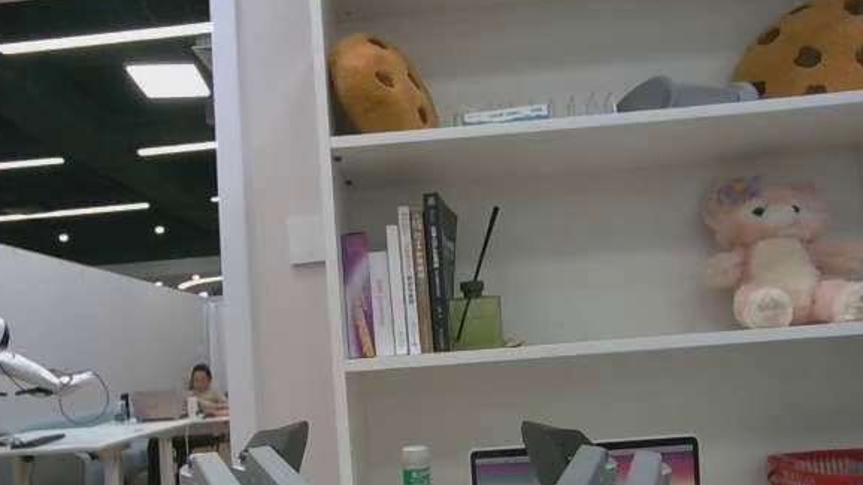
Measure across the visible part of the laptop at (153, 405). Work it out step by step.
Physical size ~ 42.3 cm
Opposite edges: (130, 407), (184, 404)
Size in the image = sqrt((184 - 130)**2 + (407 - 404)**2) = 54 px
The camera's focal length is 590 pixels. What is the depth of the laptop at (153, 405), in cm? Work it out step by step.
Depth = focal length * physical size / size in the image = 590 * 42.3 / 54 = 462.2 cm
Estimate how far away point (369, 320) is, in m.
0.940
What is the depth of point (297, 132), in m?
1.168
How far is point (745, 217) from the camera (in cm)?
100.5
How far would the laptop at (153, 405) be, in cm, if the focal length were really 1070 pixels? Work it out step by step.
Depth = focal length * physical size / size in the image = 1070 * 42.3 / 54 = 838.2 cm
